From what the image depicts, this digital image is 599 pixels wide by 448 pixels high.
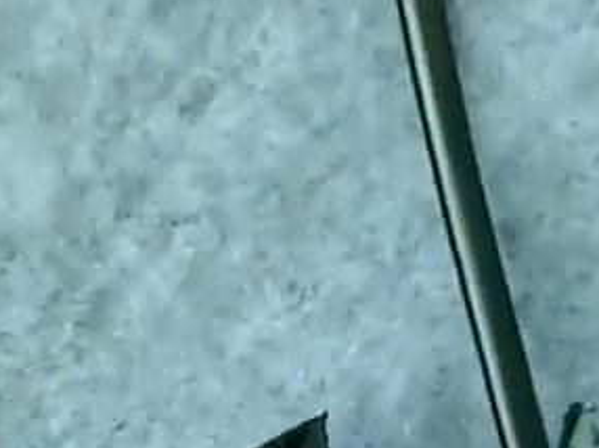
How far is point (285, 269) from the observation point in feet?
0.465

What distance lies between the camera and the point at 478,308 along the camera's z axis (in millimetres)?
129

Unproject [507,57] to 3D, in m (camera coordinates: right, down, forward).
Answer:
(0.028, -0.022, 0.128)

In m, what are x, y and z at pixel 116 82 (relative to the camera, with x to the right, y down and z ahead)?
(-0.025, -0.019, 0.136)

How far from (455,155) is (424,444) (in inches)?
1.89

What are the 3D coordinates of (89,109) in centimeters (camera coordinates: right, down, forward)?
(-2.9, -1.6, 13.8)

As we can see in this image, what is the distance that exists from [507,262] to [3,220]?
7.4 cm

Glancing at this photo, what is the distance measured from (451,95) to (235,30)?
0.030 metres

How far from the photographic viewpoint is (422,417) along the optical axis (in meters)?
0.145

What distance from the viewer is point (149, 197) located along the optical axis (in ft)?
0.462

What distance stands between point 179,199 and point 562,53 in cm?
5.8

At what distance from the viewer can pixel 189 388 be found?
0.149 m

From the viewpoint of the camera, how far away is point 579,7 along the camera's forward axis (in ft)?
0.412

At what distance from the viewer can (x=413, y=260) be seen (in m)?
0.139

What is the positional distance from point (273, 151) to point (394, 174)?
18 millimetres

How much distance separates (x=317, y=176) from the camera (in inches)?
5.39

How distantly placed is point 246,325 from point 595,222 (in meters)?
0.054

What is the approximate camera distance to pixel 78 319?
148mm
